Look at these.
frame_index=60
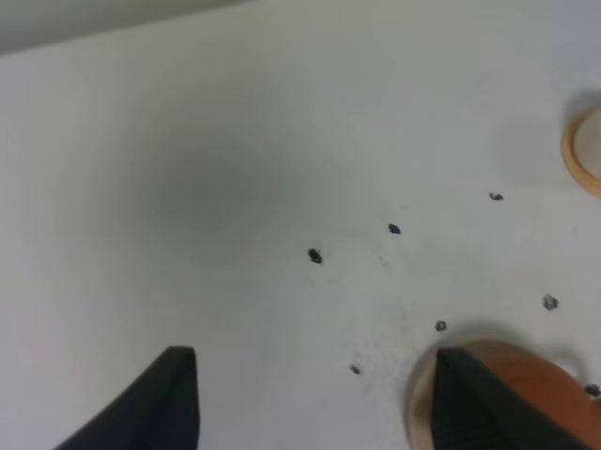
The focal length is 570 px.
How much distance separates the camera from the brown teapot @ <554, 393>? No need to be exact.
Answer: 0.32 m
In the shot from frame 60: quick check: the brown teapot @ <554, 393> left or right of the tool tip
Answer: right
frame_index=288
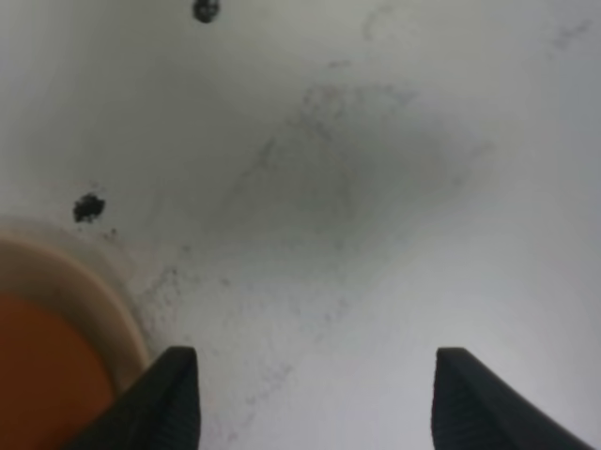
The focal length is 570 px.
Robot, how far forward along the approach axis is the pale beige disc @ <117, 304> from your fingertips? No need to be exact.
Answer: 0.08 m
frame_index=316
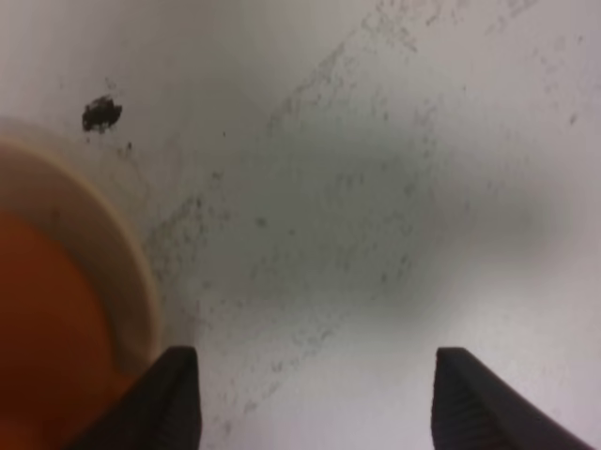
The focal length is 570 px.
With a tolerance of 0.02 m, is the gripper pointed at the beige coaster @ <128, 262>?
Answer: no
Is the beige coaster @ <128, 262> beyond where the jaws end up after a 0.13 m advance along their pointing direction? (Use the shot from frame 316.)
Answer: no
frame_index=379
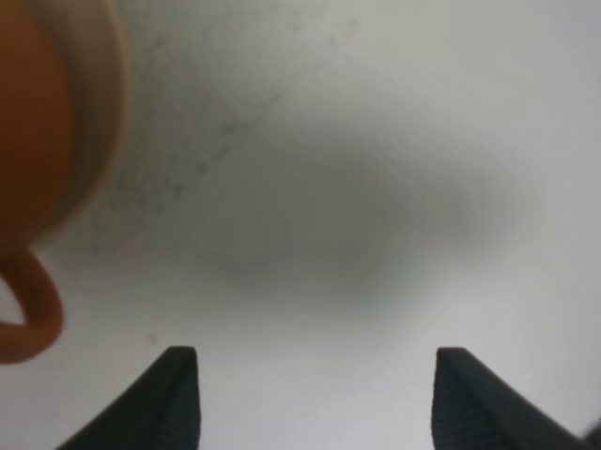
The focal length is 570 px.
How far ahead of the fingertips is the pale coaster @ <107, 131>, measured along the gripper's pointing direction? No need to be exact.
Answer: 0.08 m
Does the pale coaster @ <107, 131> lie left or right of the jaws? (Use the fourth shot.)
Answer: left
